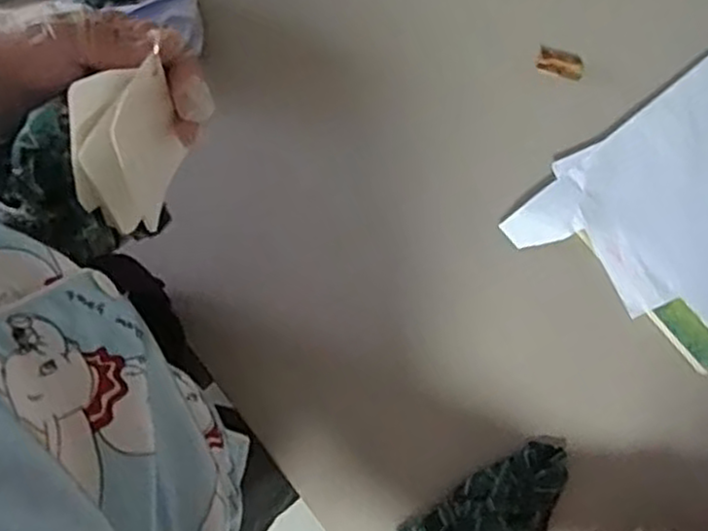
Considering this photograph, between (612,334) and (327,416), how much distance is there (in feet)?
0.808

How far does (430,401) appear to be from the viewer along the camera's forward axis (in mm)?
608

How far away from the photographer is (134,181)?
38.7cm

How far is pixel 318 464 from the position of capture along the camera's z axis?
1.979 ft

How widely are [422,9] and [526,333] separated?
0.327 metres

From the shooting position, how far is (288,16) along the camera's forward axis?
698 millimetres

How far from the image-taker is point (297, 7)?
701 mm

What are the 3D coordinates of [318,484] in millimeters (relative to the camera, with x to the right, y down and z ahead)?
(-29, 180, 600)

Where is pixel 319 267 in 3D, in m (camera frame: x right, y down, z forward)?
(-0.029, 0.002, 0.619)

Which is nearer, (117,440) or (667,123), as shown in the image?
(117,440)

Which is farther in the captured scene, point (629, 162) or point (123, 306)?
point (629, 162)

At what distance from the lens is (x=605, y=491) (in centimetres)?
58.3

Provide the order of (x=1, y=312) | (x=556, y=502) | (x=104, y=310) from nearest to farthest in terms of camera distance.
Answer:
1. (x=1, y=312)
2. (x=104, y=310)
3. (x=556, y=502)

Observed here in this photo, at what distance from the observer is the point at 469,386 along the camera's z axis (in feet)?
1.995

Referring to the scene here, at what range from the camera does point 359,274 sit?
2.039 ft

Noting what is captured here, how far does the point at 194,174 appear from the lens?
58.8cm

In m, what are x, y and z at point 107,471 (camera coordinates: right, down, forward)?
(-0.103, 0.086, 0.310)

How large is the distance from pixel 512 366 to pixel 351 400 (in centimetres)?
13.7

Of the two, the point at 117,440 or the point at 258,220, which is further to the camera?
the point at 258,220

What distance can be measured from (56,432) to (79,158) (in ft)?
0.456

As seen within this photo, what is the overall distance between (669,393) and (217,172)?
0.409 metres

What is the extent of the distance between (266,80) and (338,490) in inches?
14.71

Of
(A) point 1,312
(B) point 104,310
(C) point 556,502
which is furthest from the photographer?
(C) point 556,502
